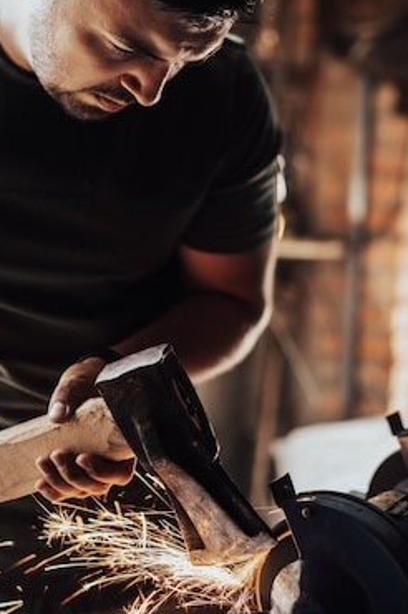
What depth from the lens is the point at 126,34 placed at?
1.16m

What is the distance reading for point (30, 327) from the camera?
1447 mm

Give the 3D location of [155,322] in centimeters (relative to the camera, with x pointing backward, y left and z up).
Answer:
(-152, 8, -2)

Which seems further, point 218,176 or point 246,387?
point 246,387

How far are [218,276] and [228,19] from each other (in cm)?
51

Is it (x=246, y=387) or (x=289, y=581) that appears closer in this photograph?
(x=289, y=581)

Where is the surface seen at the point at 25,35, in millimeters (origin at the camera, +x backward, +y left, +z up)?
(-1271, 238, 362)

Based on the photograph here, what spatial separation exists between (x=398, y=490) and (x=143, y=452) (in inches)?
15.5

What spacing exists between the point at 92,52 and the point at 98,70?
0.08ft

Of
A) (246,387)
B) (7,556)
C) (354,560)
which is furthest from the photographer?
(246,387)

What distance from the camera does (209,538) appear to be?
106cm

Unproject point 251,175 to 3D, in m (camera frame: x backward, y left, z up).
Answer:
(-1.54, -0.08, 0.21)

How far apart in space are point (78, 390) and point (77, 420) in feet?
0.13

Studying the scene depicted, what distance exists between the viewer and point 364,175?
4325 mm

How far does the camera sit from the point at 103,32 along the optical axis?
45.9 inches

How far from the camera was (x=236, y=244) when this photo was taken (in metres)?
1.56

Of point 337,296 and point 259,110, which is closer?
point 259,110

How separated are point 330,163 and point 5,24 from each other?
3.17 meters

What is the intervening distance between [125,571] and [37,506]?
172 millimetres

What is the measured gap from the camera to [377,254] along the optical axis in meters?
4.35

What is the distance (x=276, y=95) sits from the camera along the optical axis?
4.22 meters

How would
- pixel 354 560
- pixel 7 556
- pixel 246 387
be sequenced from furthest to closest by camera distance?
pixel 246 387 > pixel 7 556 > pixel 354 560

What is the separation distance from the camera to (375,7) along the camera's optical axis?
4.17m
